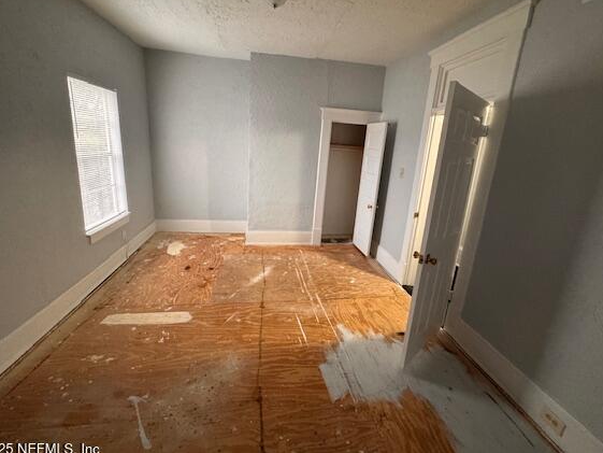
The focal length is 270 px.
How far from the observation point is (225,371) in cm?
198

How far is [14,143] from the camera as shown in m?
1.92

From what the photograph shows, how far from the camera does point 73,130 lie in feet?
8.12

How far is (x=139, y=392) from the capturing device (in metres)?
1.80

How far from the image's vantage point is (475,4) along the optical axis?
200cm

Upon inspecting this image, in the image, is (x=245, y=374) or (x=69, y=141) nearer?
(x=245, y=374)

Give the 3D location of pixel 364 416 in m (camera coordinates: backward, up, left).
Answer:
(-1.70, -1.15, -0.39)

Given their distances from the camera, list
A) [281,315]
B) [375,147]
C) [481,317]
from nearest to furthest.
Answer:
[481,317] → [281,315] → [375,147]

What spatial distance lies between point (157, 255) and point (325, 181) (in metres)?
2.61

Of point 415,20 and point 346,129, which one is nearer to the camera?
point 415,20

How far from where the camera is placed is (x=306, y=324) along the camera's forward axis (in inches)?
99.1

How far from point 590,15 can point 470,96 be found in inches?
24.5

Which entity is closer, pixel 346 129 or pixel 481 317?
pixel 481 317

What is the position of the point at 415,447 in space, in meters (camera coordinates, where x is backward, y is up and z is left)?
(-1.54, -1.21, -0.63)

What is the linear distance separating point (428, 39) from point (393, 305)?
282 cm

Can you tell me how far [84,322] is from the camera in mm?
2412

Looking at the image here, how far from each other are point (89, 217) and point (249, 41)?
2708 millimetres

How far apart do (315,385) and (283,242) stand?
8.90 feet

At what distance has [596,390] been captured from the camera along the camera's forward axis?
138 centimetres

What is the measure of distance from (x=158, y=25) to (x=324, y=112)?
86.7 inches

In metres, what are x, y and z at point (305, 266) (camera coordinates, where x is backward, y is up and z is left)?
(-3.68, -0.52, -0.07)

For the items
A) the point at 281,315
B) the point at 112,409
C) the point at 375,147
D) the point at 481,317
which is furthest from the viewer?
the point at 375,147

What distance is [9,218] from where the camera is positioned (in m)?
1.90
